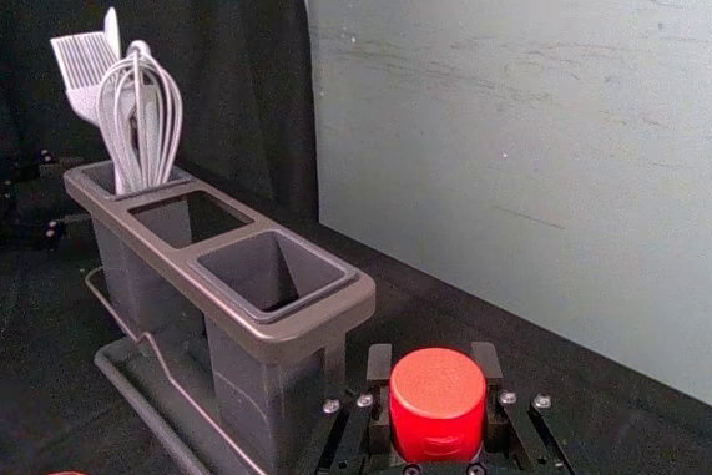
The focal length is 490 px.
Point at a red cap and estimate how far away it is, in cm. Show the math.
Pixel: (437, 394)
Edges: (389, 405), (486, 405)
Span in the image = 486 - 389 = 97 px
True span ≈ 2.6 cm
Distance = focal length * true span / span in the image = 490 * 2.6 / 97 = 13.1 cm
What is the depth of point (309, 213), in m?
1.06
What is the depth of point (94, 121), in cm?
29.7
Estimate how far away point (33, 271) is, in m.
0.48
